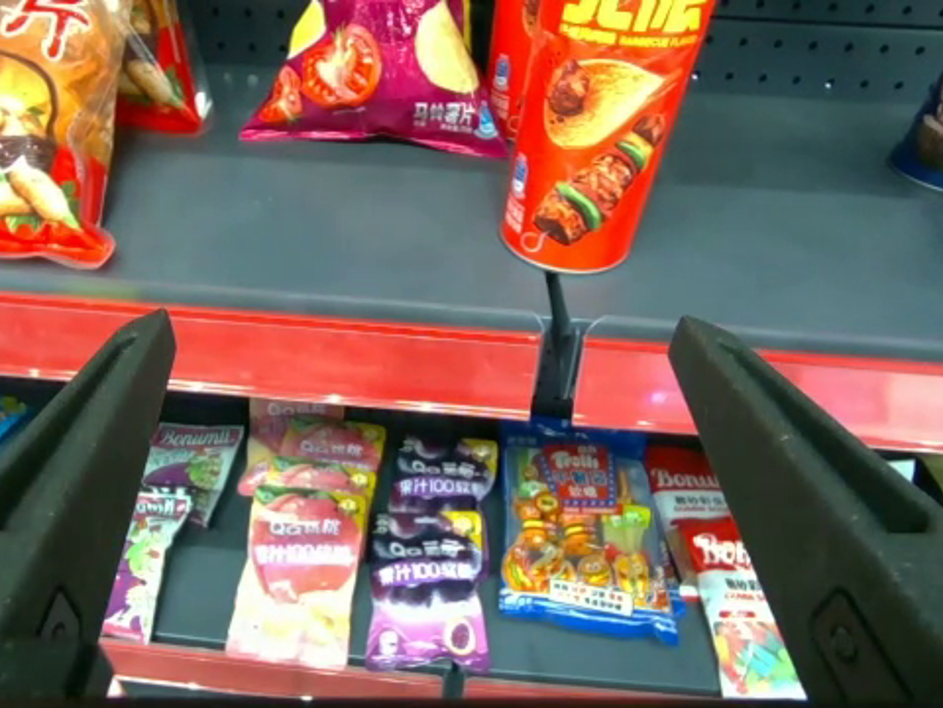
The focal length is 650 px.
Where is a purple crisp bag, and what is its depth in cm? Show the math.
Pixel: (429, 543)
Edges: (427, 516), (427, 663)
Size in the image = 663 - 516 = 147 px
Physical size ≈ 14.3 cm
Distance from the camera = focal length * physical size / size in the image = 650 * 14.3 / 147 = 63.2 cm
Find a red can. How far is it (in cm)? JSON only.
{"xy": [611, 46], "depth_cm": 25.1}
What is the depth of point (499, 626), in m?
0.61
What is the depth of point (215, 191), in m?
0.37
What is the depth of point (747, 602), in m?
0.60
